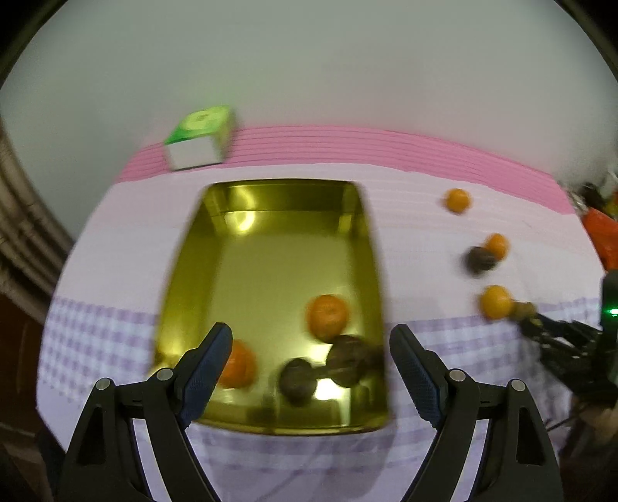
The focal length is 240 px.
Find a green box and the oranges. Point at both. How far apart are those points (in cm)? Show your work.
Green box: at (199, 137), depth ≈ 30.5 cm
Oranges: at (327, 316), depth ≈ 18.7 cm
Gap across the image ≈ 30.1 cm
Depth gap = 30.5 − 18.7 = 11.8 cm
Total distance = √(gap across the image² + depth gap²) = √(30.1² + 11.8²) = 32.3 cm
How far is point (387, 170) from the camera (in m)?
0.346
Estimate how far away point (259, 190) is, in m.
0.258
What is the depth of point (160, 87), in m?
0.309
